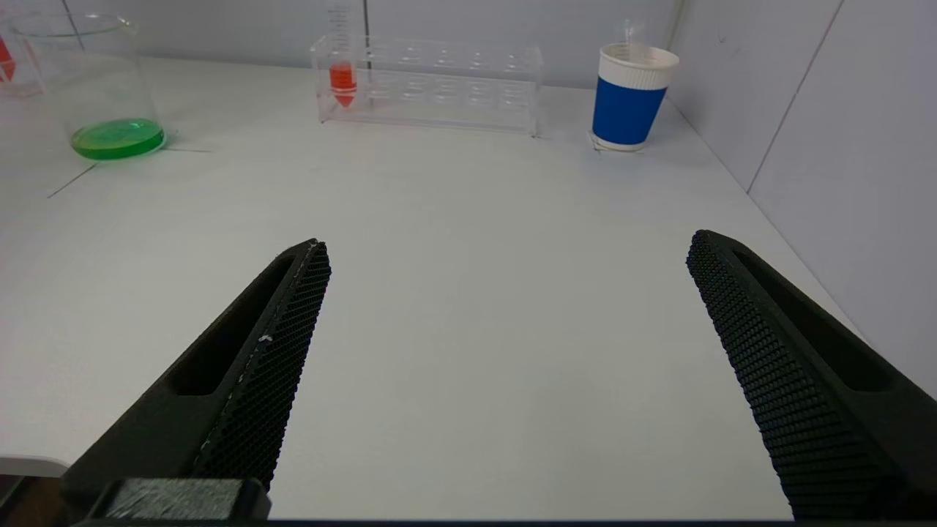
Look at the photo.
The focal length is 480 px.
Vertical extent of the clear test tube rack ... 3.7 cm
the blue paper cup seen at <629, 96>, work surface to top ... 8.7 cm
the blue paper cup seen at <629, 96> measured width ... 6.2 cm
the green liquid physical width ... 3.3 cm
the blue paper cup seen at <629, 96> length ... 9.0 cm
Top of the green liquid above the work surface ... 3.0 cm
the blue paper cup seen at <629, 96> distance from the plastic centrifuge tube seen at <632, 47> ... 7.3 cm
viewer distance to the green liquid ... 41.6 cm
